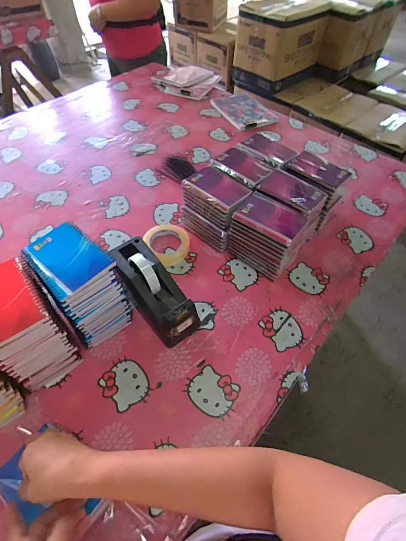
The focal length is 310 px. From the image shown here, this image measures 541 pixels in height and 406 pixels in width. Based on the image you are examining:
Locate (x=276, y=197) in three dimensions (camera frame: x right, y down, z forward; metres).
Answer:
(0.159, -0.156, 0.663)

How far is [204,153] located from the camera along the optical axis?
945mm

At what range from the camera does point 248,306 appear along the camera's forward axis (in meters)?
0.629

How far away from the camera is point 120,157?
0.935 metres

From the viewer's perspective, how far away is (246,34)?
1754 mm

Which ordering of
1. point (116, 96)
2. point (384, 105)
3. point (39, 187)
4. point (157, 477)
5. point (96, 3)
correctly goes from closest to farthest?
1. point (157, 477)
2. point (39, 187)
3. point (116, 96)
4. point (96, 3)
5. point (384, 105)

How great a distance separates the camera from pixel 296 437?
1258 mm

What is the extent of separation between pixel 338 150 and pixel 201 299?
0.686 metres

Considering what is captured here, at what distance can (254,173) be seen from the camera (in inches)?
29.15

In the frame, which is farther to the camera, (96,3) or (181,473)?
(96,3)

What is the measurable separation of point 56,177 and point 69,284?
527 millimetres

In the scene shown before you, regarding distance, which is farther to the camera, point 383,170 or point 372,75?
point 372,75

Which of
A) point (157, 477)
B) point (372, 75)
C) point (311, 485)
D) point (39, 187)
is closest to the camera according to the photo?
point (311, 485)

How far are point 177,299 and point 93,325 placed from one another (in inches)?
5.95

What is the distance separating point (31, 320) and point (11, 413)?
179 millimetres

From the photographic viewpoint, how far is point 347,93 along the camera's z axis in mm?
1944

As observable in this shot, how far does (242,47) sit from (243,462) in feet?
7.038

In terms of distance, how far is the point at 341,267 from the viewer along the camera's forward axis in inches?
27.09

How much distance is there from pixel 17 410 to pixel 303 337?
0.506 metres

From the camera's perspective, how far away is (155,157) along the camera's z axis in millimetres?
924

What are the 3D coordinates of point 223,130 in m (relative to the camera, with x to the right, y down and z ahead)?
(0.069, -0.464, 1.020)

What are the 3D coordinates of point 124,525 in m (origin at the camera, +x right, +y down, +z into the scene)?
(-0.110, 0.358, 0.433)

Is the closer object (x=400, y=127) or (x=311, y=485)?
(x=311, y=485)
